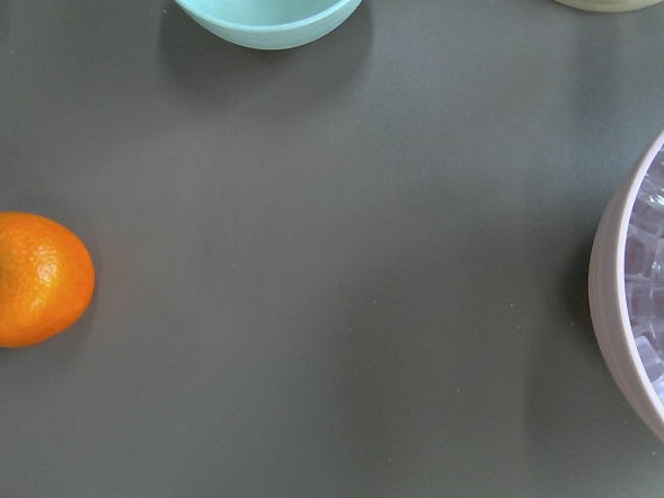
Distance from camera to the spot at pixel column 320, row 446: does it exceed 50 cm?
no
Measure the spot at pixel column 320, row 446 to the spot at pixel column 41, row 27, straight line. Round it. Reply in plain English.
About 32 cm apart.
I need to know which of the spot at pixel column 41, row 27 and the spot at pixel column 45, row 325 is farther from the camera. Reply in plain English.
It would be the spot at pixel column 41, row 27.
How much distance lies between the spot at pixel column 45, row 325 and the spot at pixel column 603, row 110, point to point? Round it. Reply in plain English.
Looks like 34 cm.
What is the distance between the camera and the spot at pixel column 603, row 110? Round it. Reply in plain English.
I'd estimate 32 cm.
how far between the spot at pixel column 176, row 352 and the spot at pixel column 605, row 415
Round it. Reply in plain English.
25 cm
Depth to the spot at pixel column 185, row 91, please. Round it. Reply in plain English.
Looks like 33 cm.
